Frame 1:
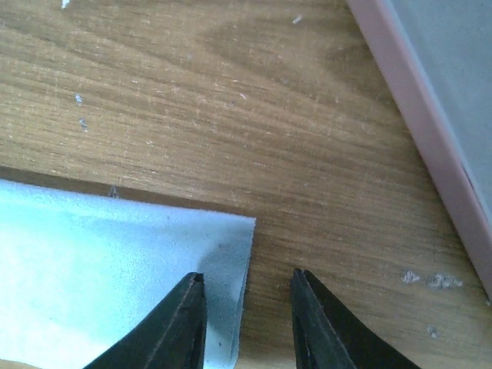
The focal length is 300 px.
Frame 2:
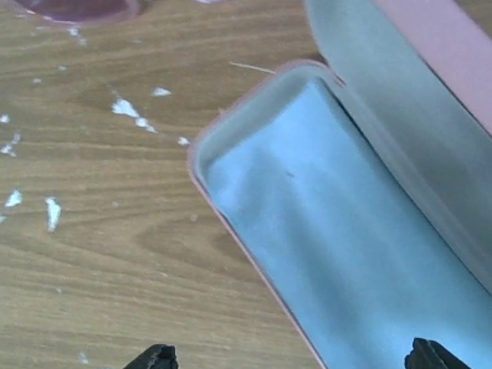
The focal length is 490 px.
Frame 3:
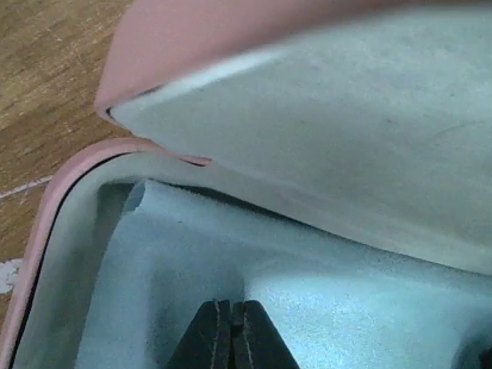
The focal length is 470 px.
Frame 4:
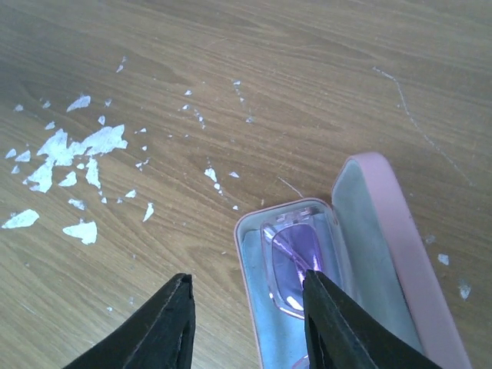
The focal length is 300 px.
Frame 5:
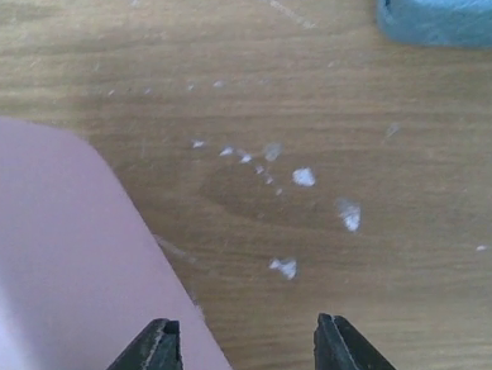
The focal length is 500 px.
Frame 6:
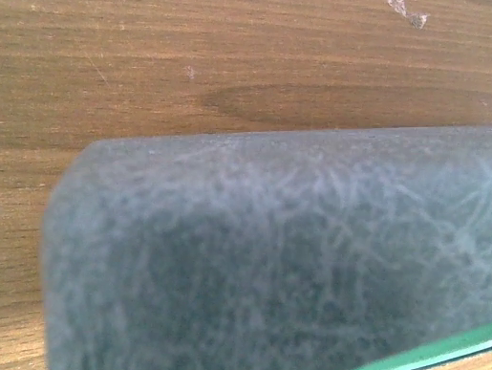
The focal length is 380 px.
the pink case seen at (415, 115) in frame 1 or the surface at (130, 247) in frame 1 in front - the pink case seen at (415, 115) in frame 1
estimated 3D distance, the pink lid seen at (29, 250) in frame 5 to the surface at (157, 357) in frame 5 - 4.3 centimetres
